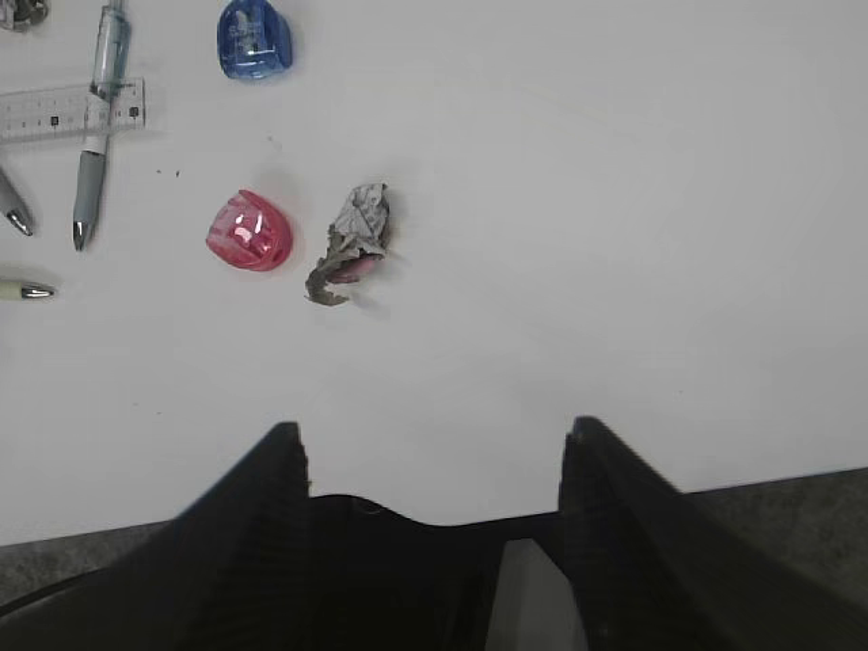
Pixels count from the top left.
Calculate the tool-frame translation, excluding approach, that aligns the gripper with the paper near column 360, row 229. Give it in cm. 3.2 cm left, 3.6 cm down
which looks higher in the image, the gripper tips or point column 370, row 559 The gripper tips
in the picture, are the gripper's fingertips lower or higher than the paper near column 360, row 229 Lower
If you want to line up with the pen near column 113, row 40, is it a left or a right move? Left
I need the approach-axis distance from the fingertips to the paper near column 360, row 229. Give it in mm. About 228 mm
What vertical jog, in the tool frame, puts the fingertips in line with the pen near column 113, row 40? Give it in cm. 5.0 cm up
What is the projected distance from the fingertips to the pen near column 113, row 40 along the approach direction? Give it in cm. About 30.8 cm
